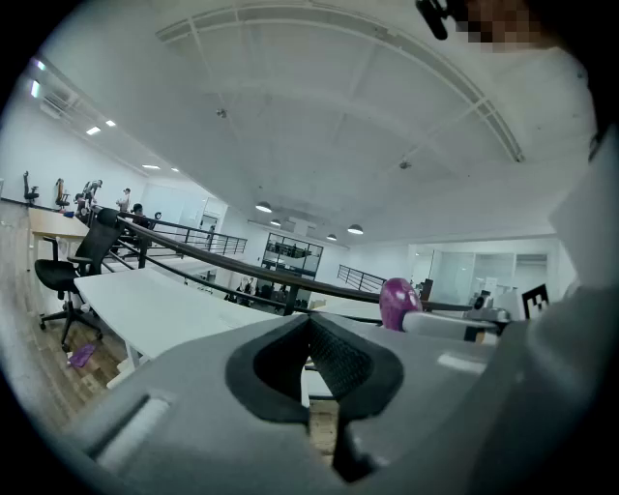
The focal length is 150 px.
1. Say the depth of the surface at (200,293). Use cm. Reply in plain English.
85 cm.
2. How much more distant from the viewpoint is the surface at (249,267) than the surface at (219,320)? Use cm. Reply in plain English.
Looks like 38 cm.
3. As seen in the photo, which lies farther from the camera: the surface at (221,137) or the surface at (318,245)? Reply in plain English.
It would be the surface at (318,245).
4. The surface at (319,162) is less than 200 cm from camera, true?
no
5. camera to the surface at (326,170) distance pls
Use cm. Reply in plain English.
It's roughly 395 cm from the lens.
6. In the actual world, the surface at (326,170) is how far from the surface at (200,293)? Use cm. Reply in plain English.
approx 418 cm
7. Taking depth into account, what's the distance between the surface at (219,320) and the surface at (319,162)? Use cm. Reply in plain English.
roughly 414 cm
